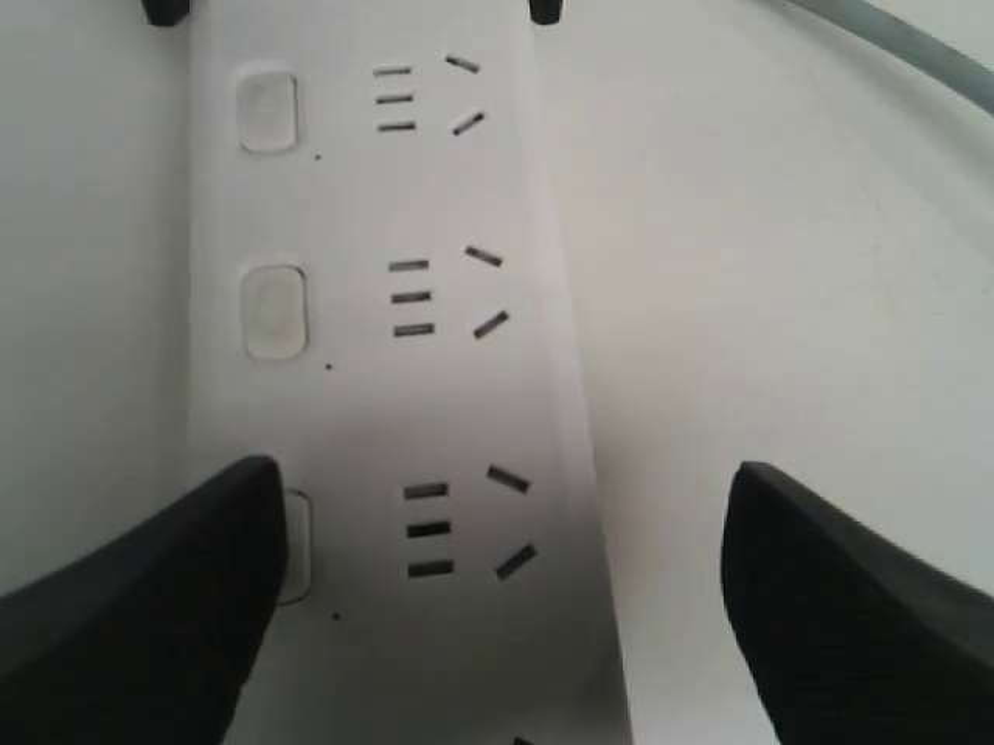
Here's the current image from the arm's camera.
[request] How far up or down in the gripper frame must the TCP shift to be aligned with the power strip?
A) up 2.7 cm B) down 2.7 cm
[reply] A
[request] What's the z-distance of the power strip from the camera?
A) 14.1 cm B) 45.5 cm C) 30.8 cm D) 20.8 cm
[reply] A
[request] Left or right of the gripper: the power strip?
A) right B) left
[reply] B
